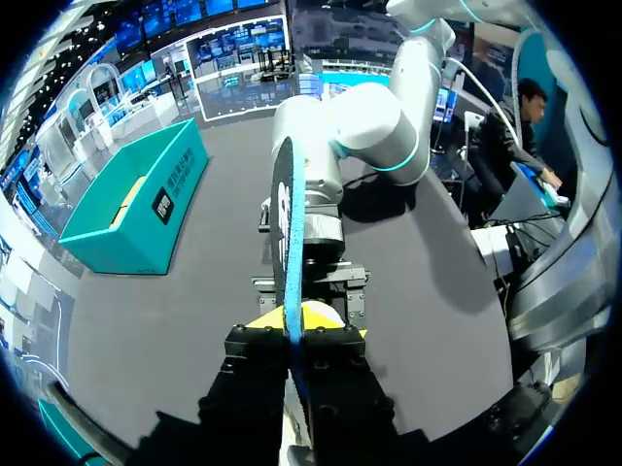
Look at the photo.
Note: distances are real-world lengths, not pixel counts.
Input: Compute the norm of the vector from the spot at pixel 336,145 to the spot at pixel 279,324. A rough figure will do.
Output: Approx. 24 centimeters.
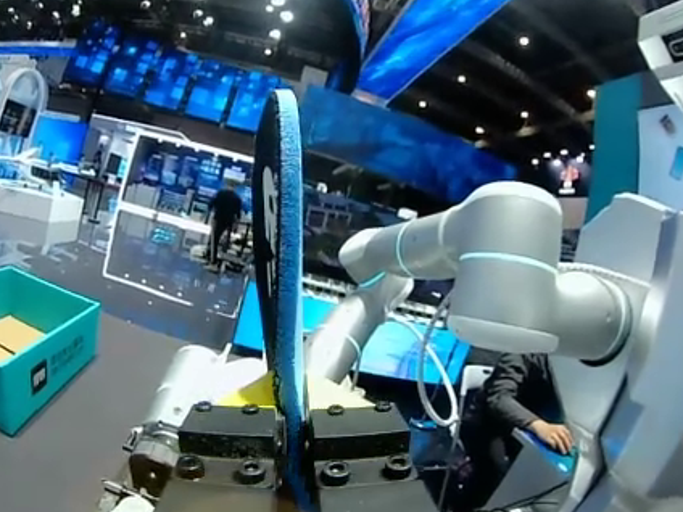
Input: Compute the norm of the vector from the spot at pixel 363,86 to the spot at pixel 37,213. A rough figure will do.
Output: Approx. 579 centimeters.
